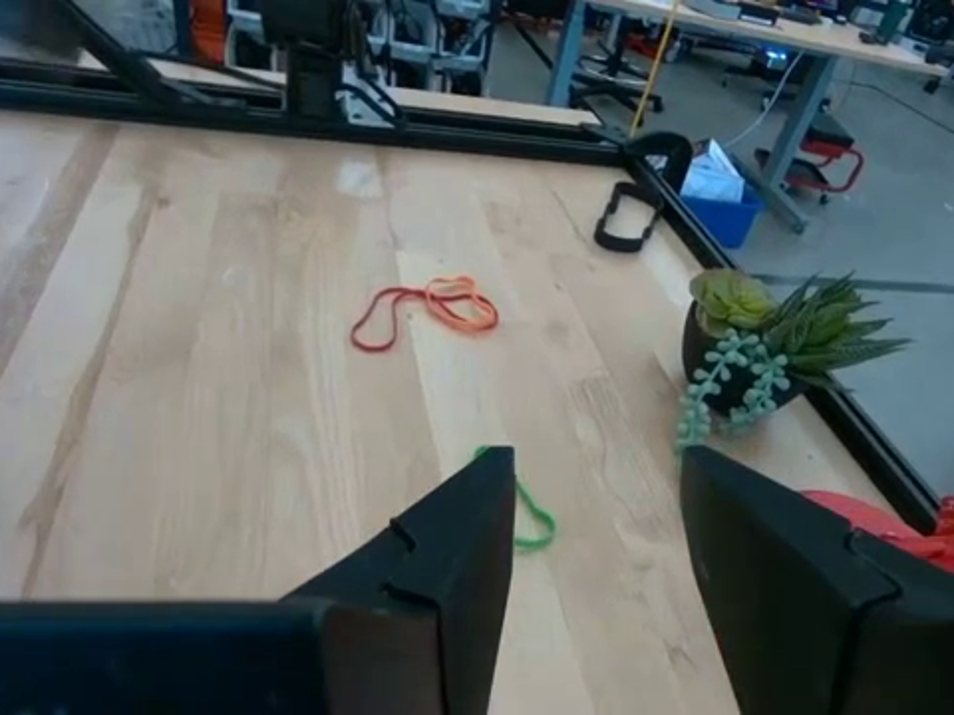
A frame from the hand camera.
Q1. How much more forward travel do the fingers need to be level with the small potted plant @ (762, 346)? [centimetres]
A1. 29.7cm

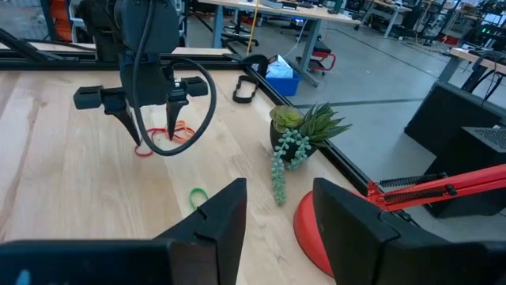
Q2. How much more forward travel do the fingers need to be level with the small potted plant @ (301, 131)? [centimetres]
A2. 31.5cm

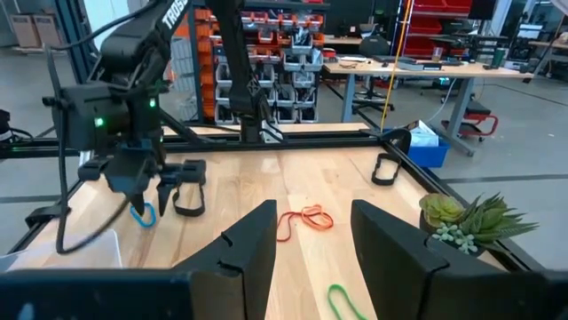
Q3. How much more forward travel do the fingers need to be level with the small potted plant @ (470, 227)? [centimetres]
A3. 23.6cm

